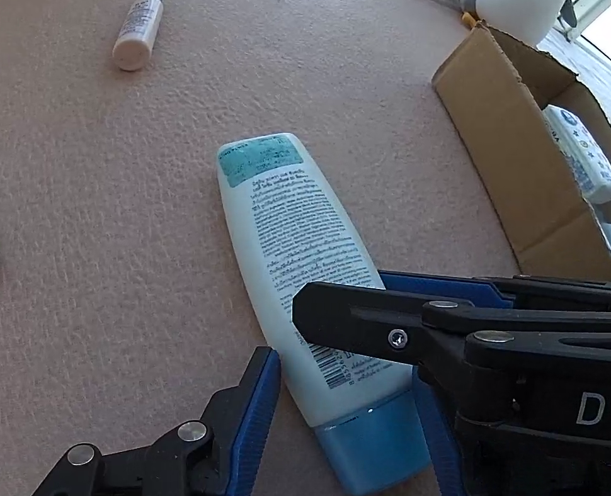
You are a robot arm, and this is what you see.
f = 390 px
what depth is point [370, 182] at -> Approximately 0.200 m
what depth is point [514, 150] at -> Approximately 0.209 m
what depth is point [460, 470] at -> Approximately 0.066 m
